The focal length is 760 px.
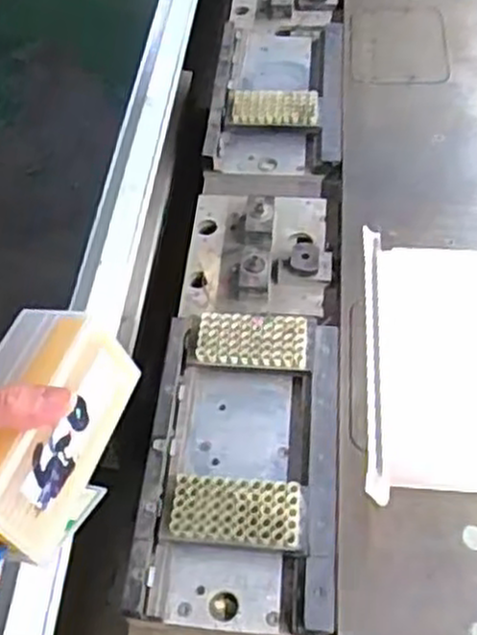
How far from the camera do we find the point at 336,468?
0.647 metres

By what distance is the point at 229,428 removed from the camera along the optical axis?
0.696 meters

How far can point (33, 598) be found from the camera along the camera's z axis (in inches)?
20.61

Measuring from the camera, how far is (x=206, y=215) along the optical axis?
33.65 inches

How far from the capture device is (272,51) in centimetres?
102.4

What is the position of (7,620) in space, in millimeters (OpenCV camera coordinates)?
(-157, 204, 516)

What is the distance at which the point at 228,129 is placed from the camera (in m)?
0.900

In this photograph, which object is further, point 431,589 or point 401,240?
point 401,240

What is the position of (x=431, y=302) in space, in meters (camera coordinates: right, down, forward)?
(0.193, -0.016, 0.776)

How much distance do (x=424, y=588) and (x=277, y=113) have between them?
21.95 inches

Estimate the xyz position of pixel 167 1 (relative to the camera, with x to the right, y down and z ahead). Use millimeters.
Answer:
(-109, -481, 1135)

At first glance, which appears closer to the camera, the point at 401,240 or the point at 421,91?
the point at 401,240

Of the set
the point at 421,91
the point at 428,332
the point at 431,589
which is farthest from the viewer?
the point at 421,91

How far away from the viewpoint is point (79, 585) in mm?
815

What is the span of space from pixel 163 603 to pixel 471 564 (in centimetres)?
24.0

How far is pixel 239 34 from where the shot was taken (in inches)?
40.93

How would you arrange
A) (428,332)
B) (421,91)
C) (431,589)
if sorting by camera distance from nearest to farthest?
1. (431,589)
2. (428,332)
3. (421,91)

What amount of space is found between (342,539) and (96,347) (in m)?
0.296

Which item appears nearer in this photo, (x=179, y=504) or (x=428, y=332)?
(x=179, y=504)

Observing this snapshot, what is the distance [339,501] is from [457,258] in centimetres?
29.2

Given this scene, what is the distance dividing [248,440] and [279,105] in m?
0.428

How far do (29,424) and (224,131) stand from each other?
60.3cm

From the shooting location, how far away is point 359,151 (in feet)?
2.851
